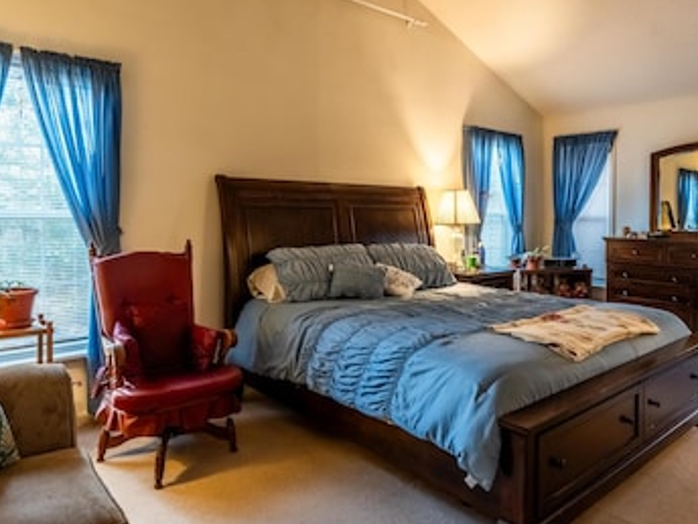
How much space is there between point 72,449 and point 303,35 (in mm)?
3509

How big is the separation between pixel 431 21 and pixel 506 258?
2769 millimetres

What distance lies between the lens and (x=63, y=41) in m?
3.31

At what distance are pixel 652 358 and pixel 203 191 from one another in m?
3.05

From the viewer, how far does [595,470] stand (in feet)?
8.26

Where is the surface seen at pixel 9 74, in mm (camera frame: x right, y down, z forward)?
(-1981, -1107, 3187)

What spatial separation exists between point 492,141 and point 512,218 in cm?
93

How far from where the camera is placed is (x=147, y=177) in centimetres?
370

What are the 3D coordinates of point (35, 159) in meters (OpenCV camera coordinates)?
(-1.92, -0.64, 3.39)

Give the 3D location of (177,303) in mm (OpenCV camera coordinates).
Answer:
(-1032, 238, 3367)

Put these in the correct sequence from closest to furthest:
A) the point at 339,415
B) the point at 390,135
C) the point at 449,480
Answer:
the point at 449,480
the point at 339,415
the point at 390,135

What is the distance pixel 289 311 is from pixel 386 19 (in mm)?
3026

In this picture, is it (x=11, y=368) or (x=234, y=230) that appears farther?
(x=234, y=230)

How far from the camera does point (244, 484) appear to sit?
2.82m

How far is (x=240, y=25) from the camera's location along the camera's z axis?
4.02m

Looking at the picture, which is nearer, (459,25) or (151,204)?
(151,204)

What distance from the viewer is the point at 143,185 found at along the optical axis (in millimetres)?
3695

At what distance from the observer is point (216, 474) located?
293 centimetres

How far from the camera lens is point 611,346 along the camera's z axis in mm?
2744

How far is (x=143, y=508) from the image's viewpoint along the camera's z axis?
8.58ft

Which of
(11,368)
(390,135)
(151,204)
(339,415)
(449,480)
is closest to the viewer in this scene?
(11,368)

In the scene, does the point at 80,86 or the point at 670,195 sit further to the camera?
the point at 670,195

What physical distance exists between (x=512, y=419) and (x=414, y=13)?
14.0ft
